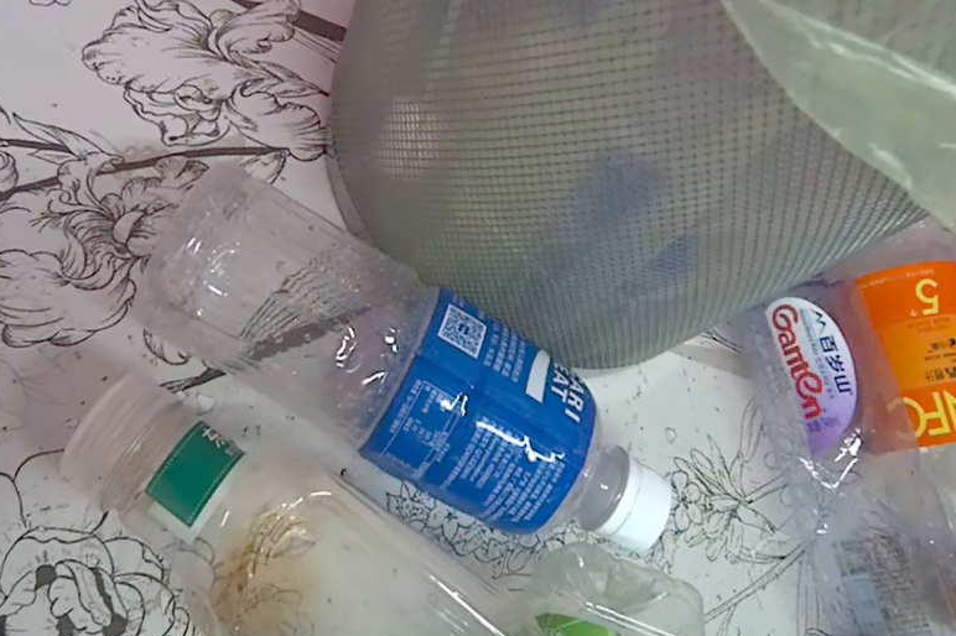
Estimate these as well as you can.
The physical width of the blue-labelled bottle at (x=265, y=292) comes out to 6.2 centimetres.
